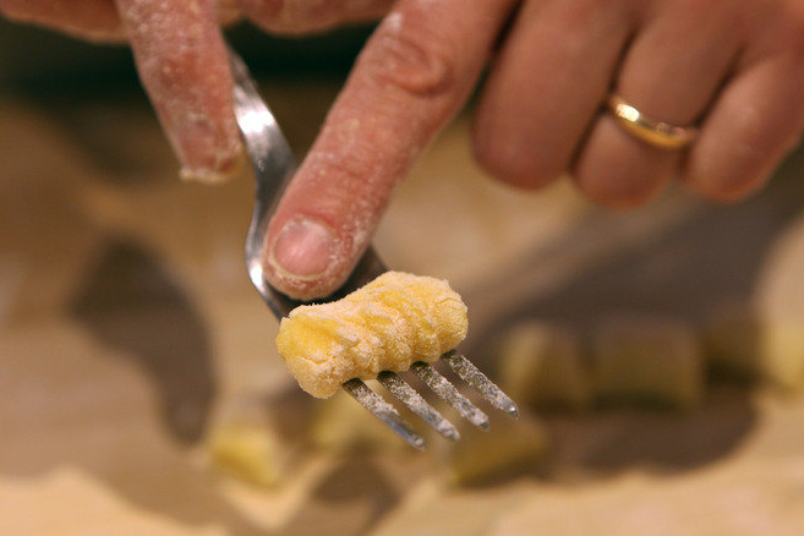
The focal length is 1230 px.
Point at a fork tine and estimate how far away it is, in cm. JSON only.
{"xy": [383, 411], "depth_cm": 23.5}
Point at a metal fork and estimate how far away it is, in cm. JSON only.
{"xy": [368, 269], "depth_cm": 25.9}
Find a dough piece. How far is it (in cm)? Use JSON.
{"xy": [371, 331], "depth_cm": 23.3}
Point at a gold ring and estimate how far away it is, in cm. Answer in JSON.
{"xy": [650, 126], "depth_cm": 28.9}
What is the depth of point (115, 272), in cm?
37.6
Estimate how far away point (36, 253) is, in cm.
38.0
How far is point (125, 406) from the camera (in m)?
0.33
